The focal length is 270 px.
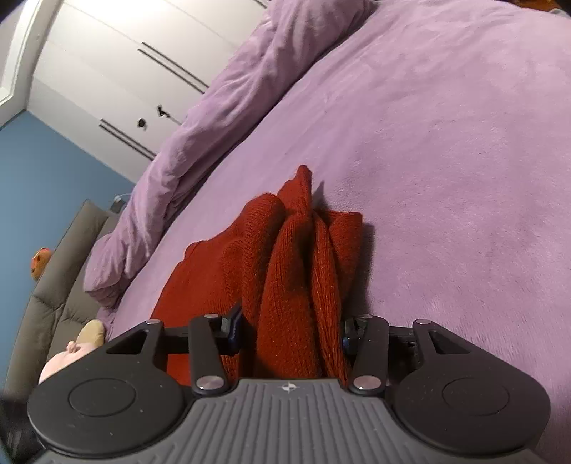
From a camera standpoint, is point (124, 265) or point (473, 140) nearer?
point (473, 140)

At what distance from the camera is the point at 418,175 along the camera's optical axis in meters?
0.133

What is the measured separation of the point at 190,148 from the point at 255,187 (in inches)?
14.88

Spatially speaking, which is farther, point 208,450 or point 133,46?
point 133,46

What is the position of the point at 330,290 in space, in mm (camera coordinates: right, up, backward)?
(17, -20, -107)

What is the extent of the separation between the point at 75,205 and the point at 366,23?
2286 millimetres

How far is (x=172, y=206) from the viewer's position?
76.2 centimetres

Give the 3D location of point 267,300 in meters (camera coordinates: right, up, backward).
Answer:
(-0.009, -0.024, -0.106)

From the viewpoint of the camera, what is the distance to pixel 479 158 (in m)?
0.104

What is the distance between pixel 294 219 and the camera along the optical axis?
12.5 cm

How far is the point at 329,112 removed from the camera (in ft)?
0.888

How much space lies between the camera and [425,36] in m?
0.189

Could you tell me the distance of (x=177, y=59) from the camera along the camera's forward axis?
145.0 cm

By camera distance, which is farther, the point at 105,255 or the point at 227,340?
the point at 105,255

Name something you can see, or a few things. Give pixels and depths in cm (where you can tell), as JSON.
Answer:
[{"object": "bed cover", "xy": [446, 178], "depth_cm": 11.7}, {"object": "grey sofa", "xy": [54, 286]}]

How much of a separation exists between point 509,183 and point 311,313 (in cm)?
10.7

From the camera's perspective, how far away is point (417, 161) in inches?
5.40

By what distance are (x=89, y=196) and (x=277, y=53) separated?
213.9 cm
